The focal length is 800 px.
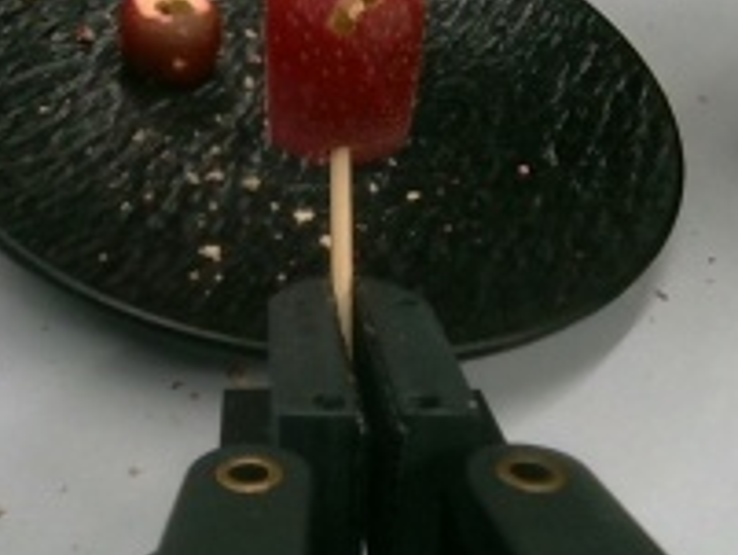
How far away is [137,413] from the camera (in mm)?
162

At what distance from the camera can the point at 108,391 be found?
164mm

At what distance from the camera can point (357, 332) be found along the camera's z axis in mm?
97

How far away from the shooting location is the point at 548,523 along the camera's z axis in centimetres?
6.5

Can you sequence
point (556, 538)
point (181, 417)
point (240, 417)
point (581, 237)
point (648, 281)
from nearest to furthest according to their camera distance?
point (556, 538)
point (240, 417)
point (181, 417)
point (581, 237)
point (648, 281)

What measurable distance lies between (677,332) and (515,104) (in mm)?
81

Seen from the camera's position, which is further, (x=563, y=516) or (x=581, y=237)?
(x=581, y=237)

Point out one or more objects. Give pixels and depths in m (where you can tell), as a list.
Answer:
- plate (34, 137): 0.188 m
- skewer (339, 222)

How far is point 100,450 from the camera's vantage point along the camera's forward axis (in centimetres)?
15.5

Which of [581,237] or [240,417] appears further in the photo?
[581,237]

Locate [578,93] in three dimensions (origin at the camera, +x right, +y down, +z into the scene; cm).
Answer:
(6.1, -5.4, 24.8)

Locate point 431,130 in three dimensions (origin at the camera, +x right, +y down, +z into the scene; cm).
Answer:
(1.7, -4.2, 23.3)

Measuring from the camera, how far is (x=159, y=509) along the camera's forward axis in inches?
5.90

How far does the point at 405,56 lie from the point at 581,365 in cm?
12.6

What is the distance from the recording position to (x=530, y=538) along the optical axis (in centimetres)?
6.3

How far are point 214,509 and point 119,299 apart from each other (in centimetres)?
9.5

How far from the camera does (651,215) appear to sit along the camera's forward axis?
0.682ft

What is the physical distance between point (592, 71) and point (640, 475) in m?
0.13
